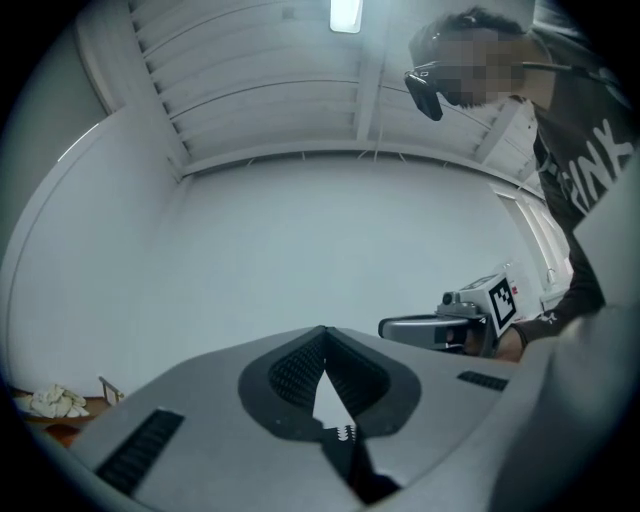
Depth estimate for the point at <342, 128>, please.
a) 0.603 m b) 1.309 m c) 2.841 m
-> b)
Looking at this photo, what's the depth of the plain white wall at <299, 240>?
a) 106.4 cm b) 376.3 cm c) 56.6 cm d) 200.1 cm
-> a)
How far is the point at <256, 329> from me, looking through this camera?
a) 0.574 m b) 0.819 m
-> b)
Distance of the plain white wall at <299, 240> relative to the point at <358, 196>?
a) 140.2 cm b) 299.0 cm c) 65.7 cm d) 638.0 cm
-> c)
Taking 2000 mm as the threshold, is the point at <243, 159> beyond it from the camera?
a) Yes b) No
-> b)
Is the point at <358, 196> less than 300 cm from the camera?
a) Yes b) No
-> a)
